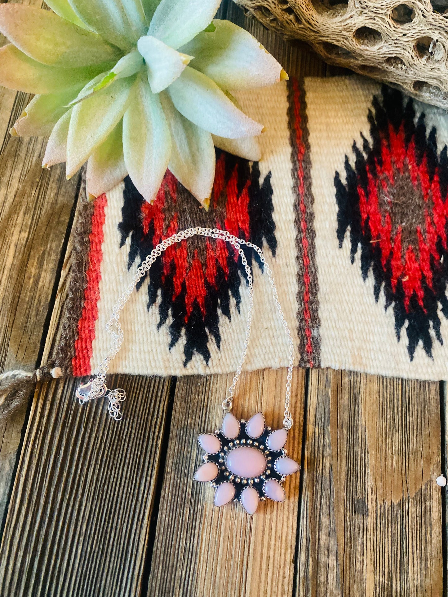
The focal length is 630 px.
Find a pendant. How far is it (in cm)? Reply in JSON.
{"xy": [245, 461], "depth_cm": 26.2}
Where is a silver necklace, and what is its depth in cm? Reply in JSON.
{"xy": [236, 441], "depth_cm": 26.7}
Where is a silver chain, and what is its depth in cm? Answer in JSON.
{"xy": [117, 331], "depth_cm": 27.7}
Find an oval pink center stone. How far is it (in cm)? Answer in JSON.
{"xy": [246, 462], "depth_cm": 26.2}
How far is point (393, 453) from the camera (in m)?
0.275
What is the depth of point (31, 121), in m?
0.251
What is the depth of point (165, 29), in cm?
24.0
